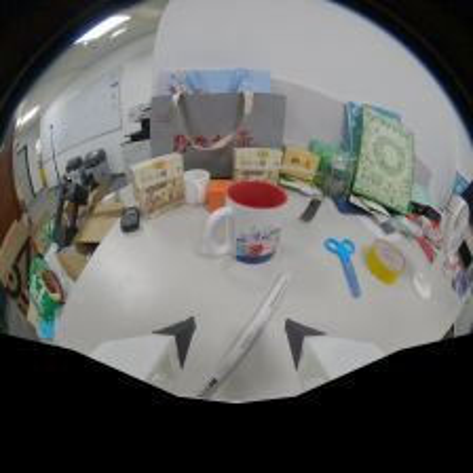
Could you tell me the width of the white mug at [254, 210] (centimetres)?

Roughly 8.4 cm.

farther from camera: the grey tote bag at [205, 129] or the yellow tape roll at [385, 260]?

That would be the grey tote bag.

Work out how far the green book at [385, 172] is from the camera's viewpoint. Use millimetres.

Looks like 352 mm.

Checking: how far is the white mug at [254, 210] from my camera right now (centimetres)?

Close to 20.7 cm.

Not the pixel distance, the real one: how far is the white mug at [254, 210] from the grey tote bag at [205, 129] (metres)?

Estimated: 0.256 m.

